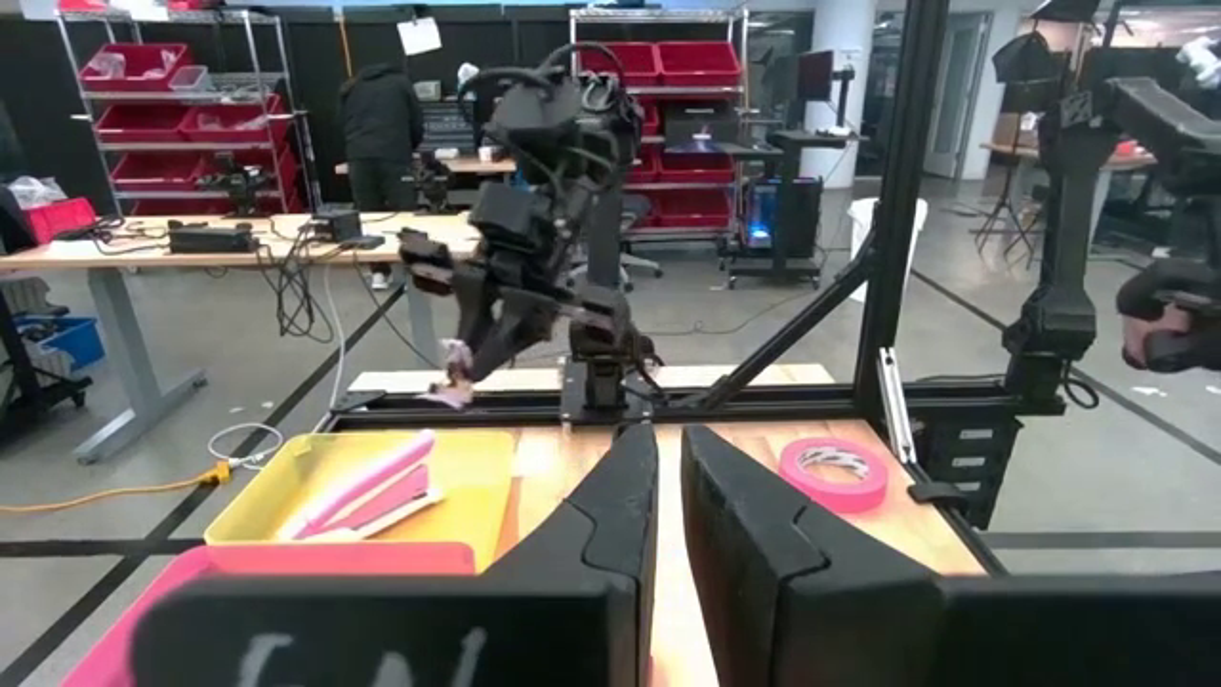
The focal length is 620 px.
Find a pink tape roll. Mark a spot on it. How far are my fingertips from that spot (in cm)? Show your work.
Where the fingertips would meet: pixel (673, 457), depth ≈ 11.0 cm
Pink tape roll: pixel (846, 497), depth ≈ 66.3 cm
Ahead = object depth - fingertip depth = 66.3 - 11.0 = 55.3 cm
Right of the fingertips ≈ 23.8 cm
Down from the fingertips ≈ 14.0 cm
Distance = √(ahead² + right² + down²) = √(55.3² + 23.8² + 14.0²) = 61.8 cm
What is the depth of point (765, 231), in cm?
392.3
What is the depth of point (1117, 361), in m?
2.966
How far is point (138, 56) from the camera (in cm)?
370.8
